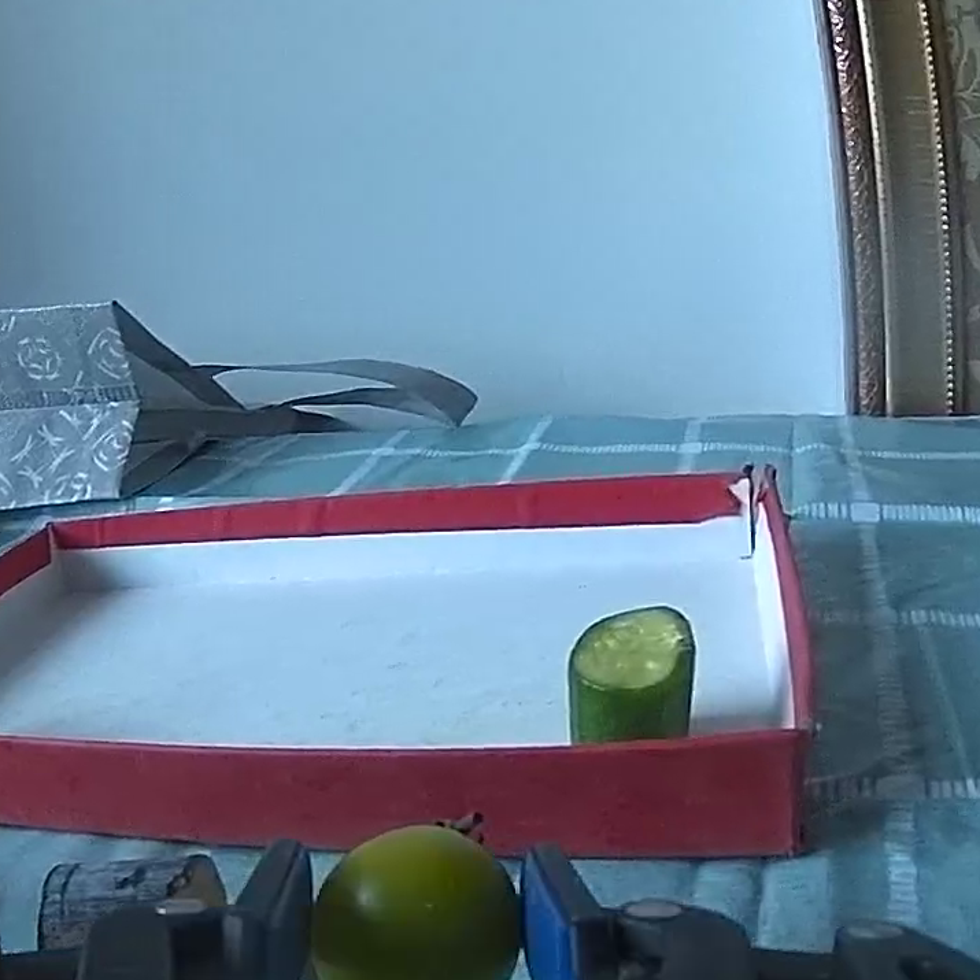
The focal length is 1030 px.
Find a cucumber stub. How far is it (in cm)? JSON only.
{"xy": [629, 673], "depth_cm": 24.9}
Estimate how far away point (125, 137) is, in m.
0.801
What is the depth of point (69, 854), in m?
0.267
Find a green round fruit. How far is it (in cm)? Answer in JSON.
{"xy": [417, 920], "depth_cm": 12.4}
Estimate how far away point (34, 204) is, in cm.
85.3
